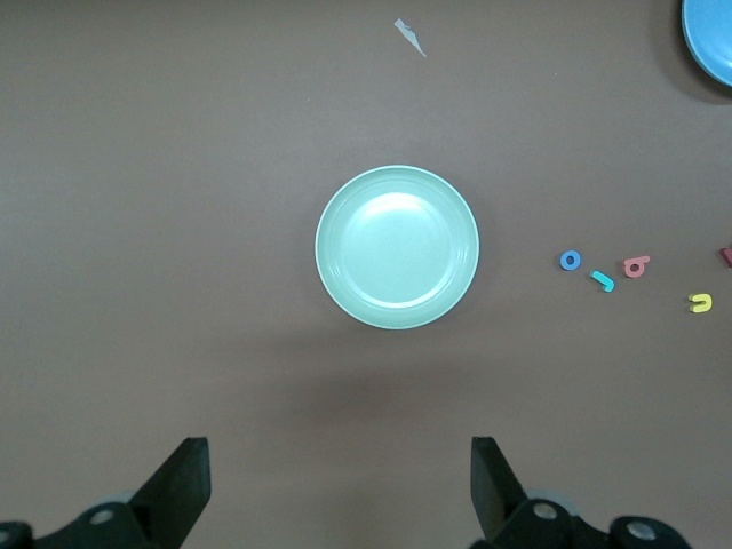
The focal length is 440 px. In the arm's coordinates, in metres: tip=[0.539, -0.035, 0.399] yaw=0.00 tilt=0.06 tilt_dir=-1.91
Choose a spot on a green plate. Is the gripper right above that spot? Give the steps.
Green plate: pixel (397, 246)
Going straight down, the gripper lands at: (368, 281)
Gap right in the image ≈ 0.036 m
Gap up in the image ≈ 0.044 m
Image right, in the arm's axes = (cos(yaw), sin(yaw)) = (cos(0.00), sin(0.00)) = (1.000, 0.000)
Image up, in the arm's axes = (-sin(yaw), cos(yaw)) = (0.000, 1.000)
Move = gap right × image right + gap up × image up = 0.036 × (1.000, 0.000) + 0.044 × (0.000, 1.000) = (0.036, 0.044) m
Target = tip + move = (0.539, -0.035) + (0.036, 0.044) = (0.575, 0.009) m
Length of the move = √(0.036² + 0.044²) = 0.057 m
Lined up (within 0.02 m)? 0.057 ≥ 0.02, so no
